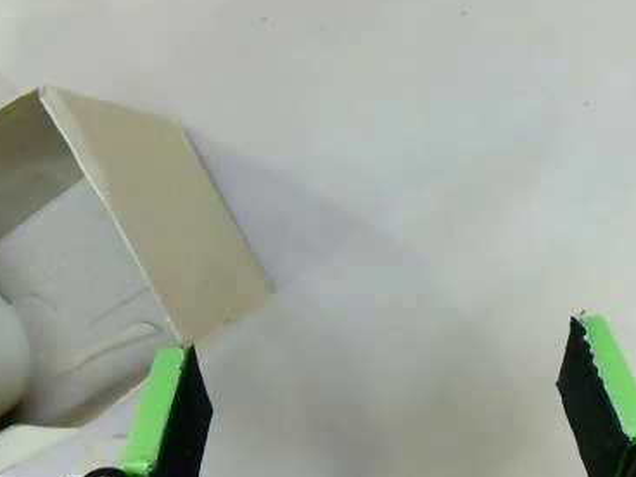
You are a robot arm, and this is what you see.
The range from the camera to the spot at 377,222 is 0.240 metres.
The range from the camera to the spot at 451,334 is 0.235 metres.
The range from the camera to the spot at 251,156 is 0.250 metres.
The range from the camera to the spot at 89,106 is 0.181 metres.
The range from the camera to the brown cardboard carrier at 54,270 is 0.269 metres.
The range from the camera to the spot at 467,356 is 0.235 metres.
